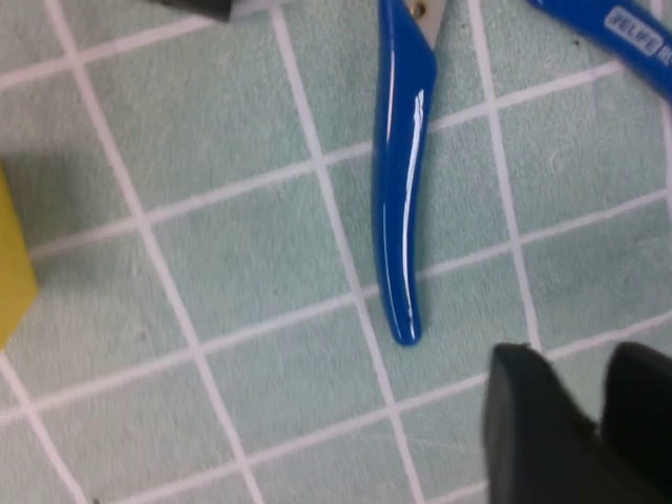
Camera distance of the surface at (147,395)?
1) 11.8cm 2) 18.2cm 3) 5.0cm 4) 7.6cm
2
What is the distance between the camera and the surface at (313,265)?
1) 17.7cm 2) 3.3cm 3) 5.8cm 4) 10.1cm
1
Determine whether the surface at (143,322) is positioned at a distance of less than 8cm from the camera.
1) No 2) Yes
1
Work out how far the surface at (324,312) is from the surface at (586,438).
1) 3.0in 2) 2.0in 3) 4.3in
3
